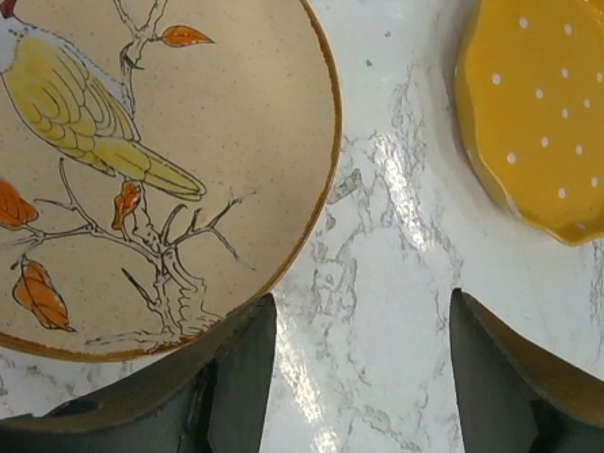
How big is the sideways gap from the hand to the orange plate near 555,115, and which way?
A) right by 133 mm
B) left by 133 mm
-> A
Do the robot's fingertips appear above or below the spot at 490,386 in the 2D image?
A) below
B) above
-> B
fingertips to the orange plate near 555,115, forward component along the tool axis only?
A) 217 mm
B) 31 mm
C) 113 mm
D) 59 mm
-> A
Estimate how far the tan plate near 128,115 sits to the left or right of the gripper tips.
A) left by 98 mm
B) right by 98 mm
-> A
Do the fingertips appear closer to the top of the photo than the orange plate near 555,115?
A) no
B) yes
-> A
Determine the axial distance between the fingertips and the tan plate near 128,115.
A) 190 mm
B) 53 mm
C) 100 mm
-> C
